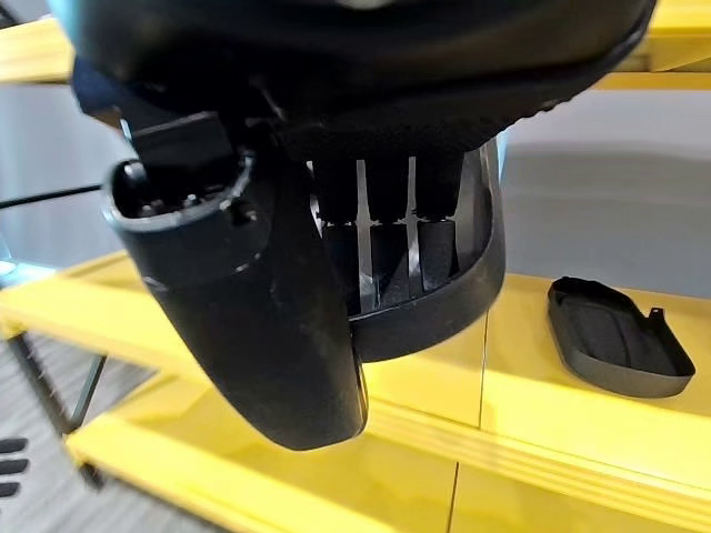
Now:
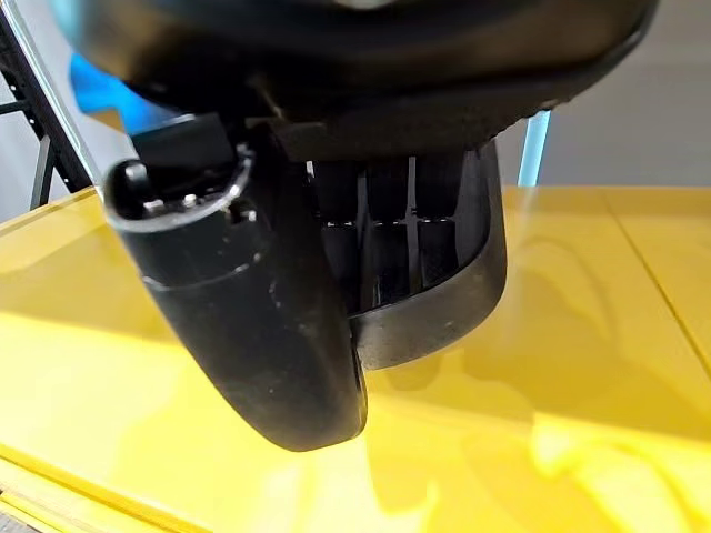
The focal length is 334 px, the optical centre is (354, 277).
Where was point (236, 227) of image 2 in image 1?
on the gripper
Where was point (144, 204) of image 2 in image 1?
on the gripper
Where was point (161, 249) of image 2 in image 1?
on the gripper
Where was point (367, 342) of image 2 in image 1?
moved
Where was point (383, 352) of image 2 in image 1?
moved
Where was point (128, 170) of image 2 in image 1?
on the gripper
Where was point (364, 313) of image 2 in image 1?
on the gripper
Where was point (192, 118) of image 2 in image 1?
on the gripper
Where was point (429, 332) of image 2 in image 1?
on the gripper
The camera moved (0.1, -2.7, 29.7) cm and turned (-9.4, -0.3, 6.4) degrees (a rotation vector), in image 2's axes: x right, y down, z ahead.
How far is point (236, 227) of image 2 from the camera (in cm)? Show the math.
Same point in image 1: it moves with the camera, so can't triangulate
Depth ≈ 5.3 cm
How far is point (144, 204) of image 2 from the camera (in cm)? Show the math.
Same point in image 1: it moves with the camera, so can't triangulate
Depth ≈ 5.6 cm
